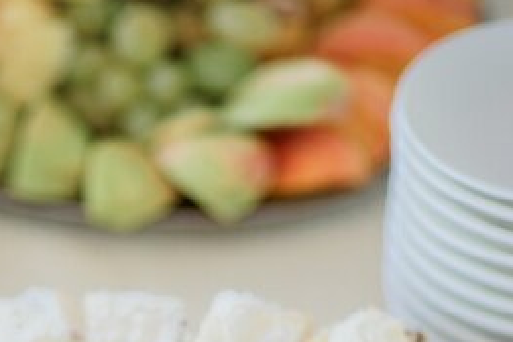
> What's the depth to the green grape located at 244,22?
78.8 centimeters.
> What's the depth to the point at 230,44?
79.4 centimeters.
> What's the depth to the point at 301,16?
80.7 centimeters.
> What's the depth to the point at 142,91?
79.3 centimeters.
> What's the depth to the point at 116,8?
79.5 centimeters.
